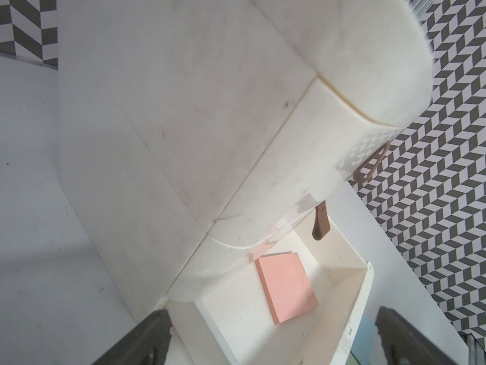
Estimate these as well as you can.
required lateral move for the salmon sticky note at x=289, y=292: Right.
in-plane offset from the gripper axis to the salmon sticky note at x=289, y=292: Right: 0.036 m, down: 0.154 m.
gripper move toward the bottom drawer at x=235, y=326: Left: 0.029 m, down: 0.142 m, forward: 0.085 m.
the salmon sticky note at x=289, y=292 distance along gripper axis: 0.136 m.
